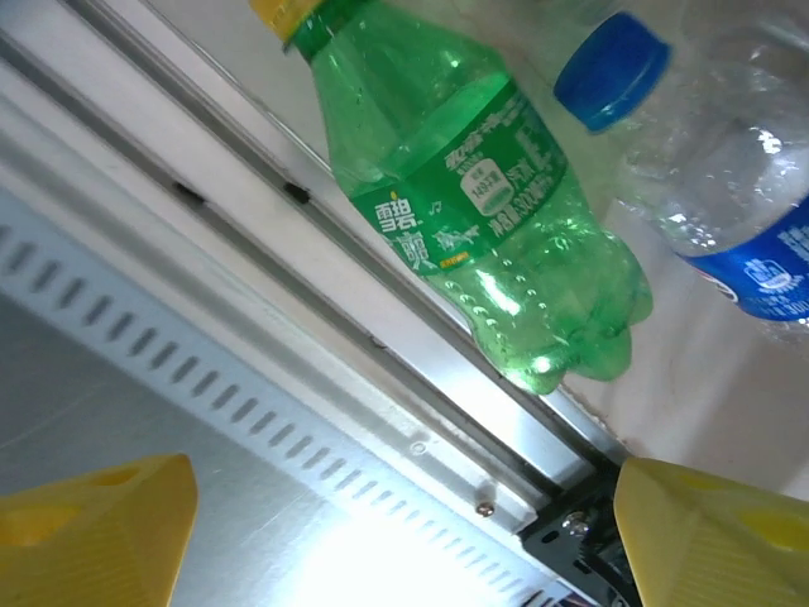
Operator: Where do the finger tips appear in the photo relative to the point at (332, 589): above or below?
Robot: Above
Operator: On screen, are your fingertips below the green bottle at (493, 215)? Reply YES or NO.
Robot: YES
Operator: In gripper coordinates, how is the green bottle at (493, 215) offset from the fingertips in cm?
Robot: Right: 2.3cm; up: 3.3cm; forward: 6.2cm
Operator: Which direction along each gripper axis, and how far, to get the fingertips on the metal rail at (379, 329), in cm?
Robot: Left: 1.2cm; down: 3.7cm; forward: 12.2cm
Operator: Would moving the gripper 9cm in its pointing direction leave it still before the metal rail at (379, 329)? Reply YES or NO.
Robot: YES
